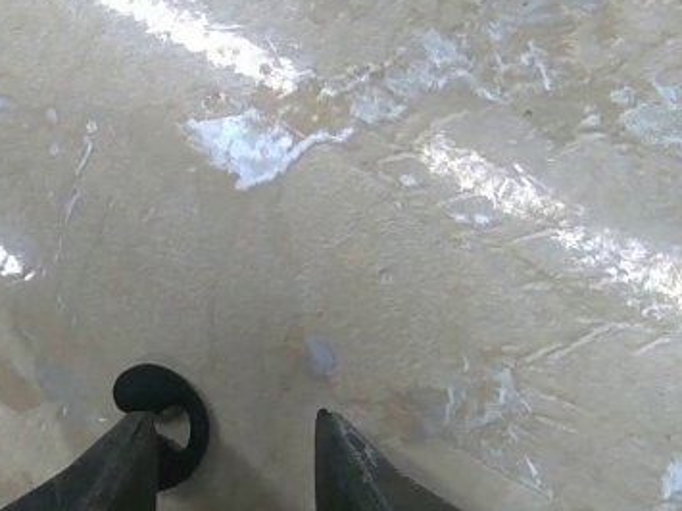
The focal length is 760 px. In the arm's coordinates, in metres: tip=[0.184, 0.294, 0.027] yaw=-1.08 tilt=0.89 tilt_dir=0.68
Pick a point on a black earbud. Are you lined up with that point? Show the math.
Black earbud: at (170, 413)
Where the gripper would land, going straight down: (250, 419)
Gap right in the picture ≈ -0.018 m
Gap up in the picture ≈ 0.000 m
Picture right, in the arm's axes = (cos(yaw), sin(yaw)) = (cos(-1.08), sin(-1.08)) = (0.471, -0.882)
Picture up, in the arm's axes = (-sin(yaw), cos(yaw)) = (0.882, 0.471)
Move = gap right · picture right + gap up · picture up = -0.018 · (0.471, -0.882) + 0.000 · (0.882, 0.471) = (-0.008, 0.016) m
New position = tip + move = (0.184, 0.294) + (-0.008, 0.016) = (0.176, 0.310) m
Length of the move = √((-0.008)² + 0.016²) = 0.018 m
Lined up (within 0.02 m)? 0.018 < 0.02, so yes
